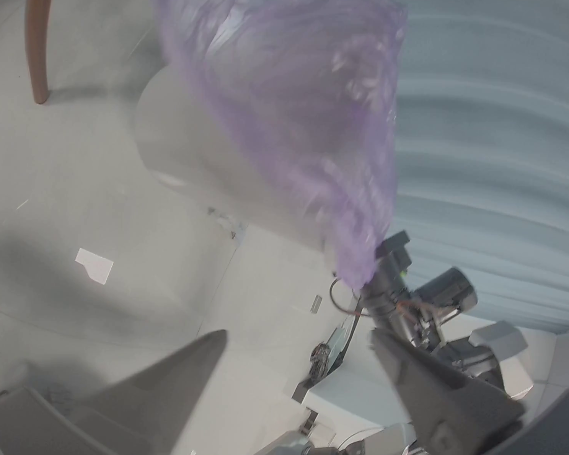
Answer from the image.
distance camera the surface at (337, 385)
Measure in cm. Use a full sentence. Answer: From the viewpoint of this photo, the surface at (337, 385) is 140.3cm away.
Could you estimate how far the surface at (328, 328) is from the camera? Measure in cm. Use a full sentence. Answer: The estimated depth of the surface at (328, 328) from the camera is 153.8cm.
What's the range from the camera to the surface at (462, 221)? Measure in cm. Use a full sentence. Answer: From the viewpoint of this photo, the surface at (462, 221) is 58.7cm away.
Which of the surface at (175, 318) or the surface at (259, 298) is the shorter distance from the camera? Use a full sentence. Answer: Of the surface at (175, 318) and the surface at (259, 298), the shallower in depth is the surface at (175, 318).
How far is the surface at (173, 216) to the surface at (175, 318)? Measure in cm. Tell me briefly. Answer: Straight-line distance, the surface at (173, 216) to the surface at (175, 318): 25.9cm.
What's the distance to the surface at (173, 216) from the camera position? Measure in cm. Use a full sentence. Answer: The camera is separated from the surface at (173, 216) by 41.7cm.
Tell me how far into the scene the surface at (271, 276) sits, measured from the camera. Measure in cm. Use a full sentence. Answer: The estimated depth of the surface at (271, 276) from the camera is 75.6cm.
